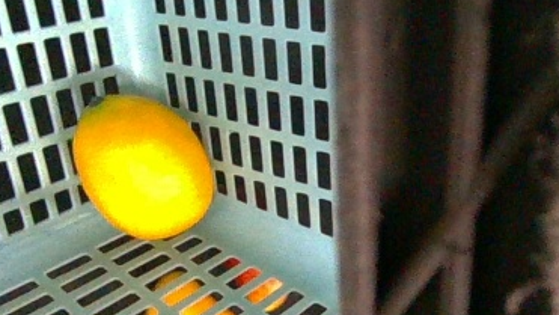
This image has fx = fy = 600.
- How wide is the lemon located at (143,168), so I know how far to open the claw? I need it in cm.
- Around 5.7 cm
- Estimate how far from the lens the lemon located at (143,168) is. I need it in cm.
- Around 28.1 cm
